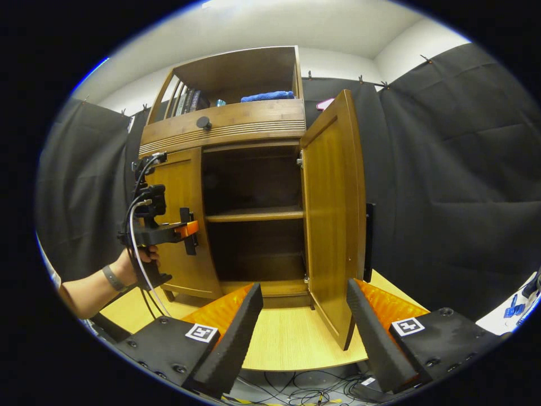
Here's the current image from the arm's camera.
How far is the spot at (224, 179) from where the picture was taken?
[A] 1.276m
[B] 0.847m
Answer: [B]
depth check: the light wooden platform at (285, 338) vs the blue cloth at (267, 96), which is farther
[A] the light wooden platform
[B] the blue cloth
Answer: [B]
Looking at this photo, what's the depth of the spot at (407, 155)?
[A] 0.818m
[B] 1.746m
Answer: [A]
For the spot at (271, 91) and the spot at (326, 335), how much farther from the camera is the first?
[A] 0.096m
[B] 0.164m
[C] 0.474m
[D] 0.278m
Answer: [C]
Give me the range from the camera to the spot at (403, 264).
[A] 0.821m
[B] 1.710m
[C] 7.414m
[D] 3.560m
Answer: [A]
